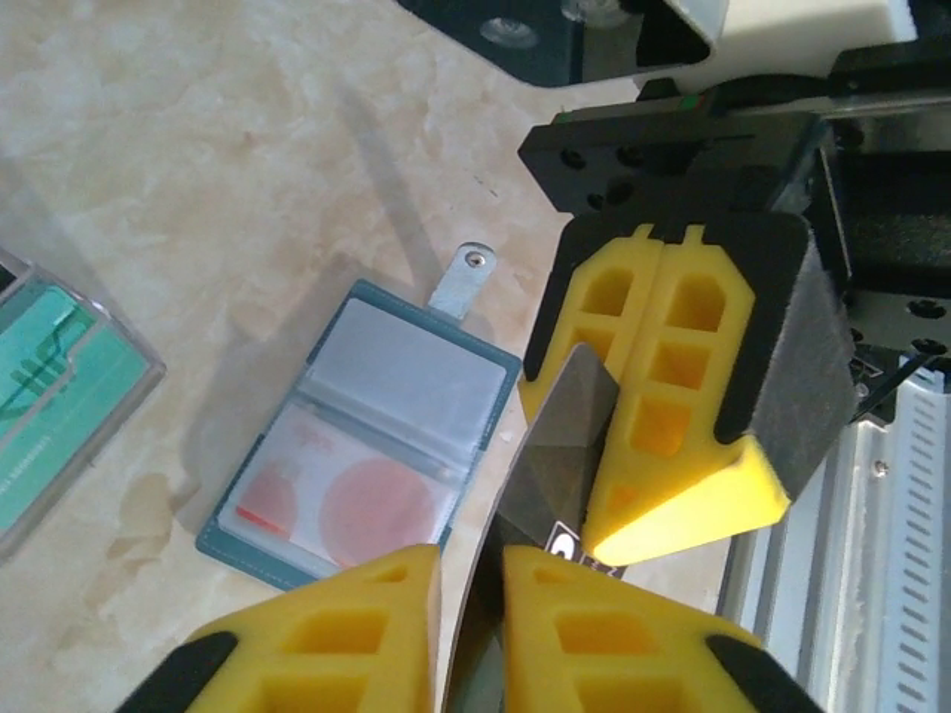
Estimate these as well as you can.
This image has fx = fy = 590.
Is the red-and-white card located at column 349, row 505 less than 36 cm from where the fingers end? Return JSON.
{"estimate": true}

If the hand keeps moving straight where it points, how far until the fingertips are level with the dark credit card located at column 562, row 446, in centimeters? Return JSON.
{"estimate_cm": 1.6}

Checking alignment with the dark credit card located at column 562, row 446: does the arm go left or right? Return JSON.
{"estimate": "right"}

